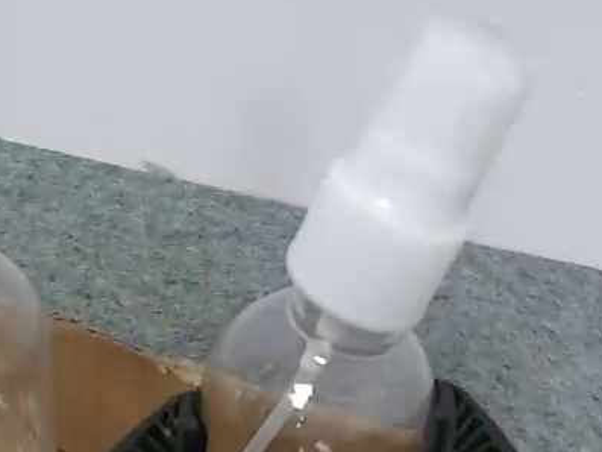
The camera is separated from the spot at pixel (32, 75) by 288 millimetres.
The spot at pixel (119, 176) is at a depth of 306 millimetres.
The estimated depth of the spot at pixel (331, 393) from the camera is 111 millimetres.
From the lens, the spot at pixel (90, 149) is about 308 millimetres away.
In camera coordinates, the spot at pixel (228, 243) has a depth of 288 millimetres.
Relative to the camera, the spot at pixel (85, 117) sits at a depth of 299 millimetres.
Straight-line distance, the spot at pixel (119, 176) to the spot at pixel (90, 149): 17 millimetres.
